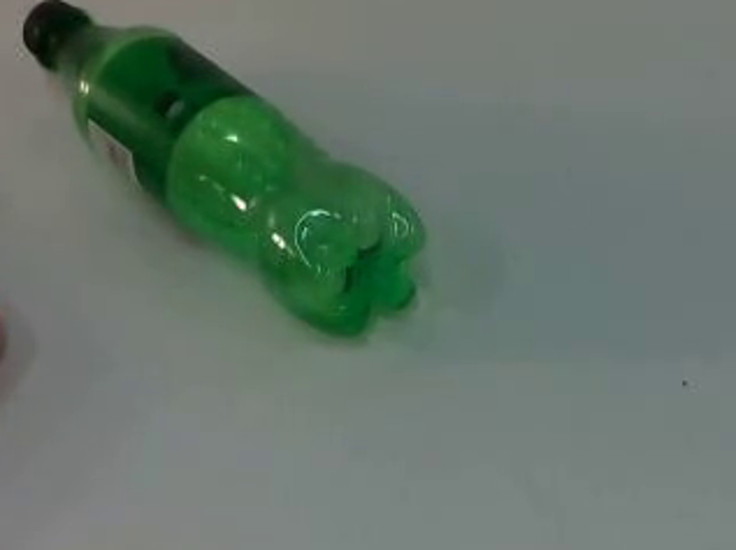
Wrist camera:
<question>In image pixels, stepping by dx = x of the green bottle located at <330, 235> minus x of the black cap located at <52, 19> moves you which way, left or right?</question>
<answer>right</answer>
<question>If the two objects switched spots, which would shift right in the camera's view, the green bottle located at <330, 235> or the black cap located at <52, 19>?</question>
<answer>the black cap</answer>
